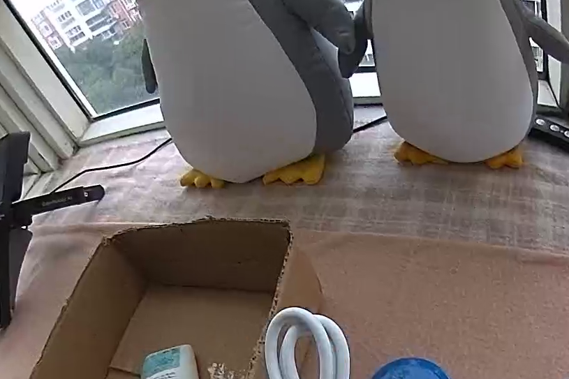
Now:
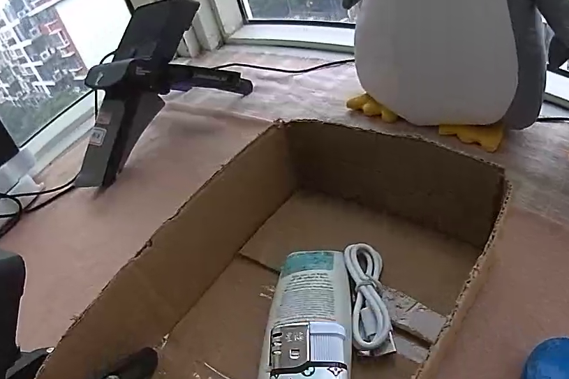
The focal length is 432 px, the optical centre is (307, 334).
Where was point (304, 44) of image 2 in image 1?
[142, 128]
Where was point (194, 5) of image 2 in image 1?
[24, 135]
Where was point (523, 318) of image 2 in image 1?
[362, 350]
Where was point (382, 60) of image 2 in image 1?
[191, 135]
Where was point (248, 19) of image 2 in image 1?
[92, 117]
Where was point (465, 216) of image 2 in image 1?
[281, 271]
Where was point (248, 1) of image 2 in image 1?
[87, 99]
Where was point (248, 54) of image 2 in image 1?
[99, 153]
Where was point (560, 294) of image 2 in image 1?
[397, 311]
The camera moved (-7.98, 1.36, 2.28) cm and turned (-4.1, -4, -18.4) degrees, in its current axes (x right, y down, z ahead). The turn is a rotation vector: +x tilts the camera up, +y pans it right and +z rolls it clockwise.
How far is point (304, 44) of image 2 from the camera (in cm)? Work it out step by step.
Same point in image 1: (142, 128)
Lens distortion: too large to triangulate
Depth by eye ≈ 47.4 cm
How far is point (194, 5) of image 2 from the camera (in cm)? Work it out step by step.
Same point in image 1: (24, 135)
Lens distortion: too large to triangulate
Depth by eye ≈ 33.7 cm
